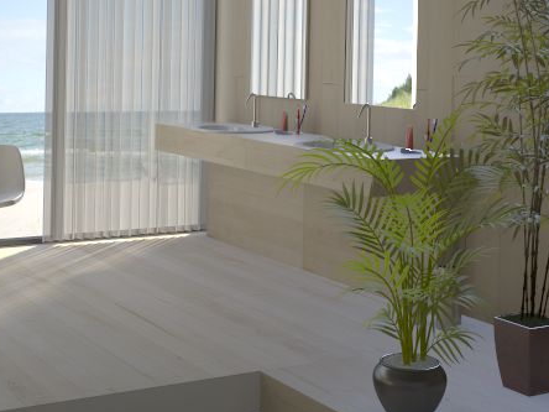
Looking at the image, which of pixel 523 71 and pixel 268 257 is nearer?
pixel 523 71

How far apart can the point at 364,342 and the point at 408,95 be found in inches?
56.5

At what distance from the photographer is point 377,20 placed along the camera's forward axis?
5927mm

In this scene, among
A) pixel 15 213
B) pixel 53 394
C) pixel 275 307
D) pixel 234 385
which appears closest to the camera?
pixel 53 394

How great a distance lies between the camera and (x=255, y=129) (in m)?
6.75

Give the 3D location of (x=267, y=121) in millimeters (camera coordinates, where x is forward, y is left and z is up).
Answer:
(6987, 44, 536)

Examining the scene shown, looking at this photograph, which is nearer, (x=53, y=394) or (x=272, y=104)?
(x=53, y=394)

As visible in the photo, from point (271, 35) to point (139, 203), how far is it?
143 centimetres

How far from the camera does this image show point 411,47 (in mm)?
5693

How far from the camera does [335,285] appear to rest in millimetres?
6093

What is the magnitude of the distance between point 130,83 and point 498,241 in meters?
2.92

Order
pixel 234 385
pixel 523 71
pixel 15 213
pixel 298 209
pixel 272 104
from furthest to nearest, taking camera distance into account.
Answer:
1. pixel 15 213
2. pixel 272 104
3. pixel 298 209
4. pixel 523 71
5. pixel 234 385

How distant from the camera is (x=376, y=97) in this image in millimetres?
5984

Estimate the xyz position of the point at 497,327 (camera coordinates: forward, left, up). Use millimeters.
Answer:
(4341, -861, -460)

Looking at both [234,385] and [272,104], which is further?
[272,104]

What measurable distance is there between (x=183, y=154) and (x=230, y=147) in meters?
0.61

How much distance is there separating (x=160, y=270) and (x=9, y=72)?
11188mm

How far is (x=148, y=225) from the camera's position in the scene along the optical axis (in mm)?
7396

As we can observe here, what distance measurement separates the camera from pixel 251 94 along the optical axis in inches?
267

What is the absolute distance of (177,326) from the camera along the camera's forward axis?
16.9 ft

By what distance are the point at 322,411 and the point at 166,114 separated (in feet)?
11.7

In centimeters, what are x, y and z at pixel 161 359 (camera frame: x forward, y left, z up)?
(463, 47, -62)

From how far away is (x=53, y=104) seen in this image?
22.5ft
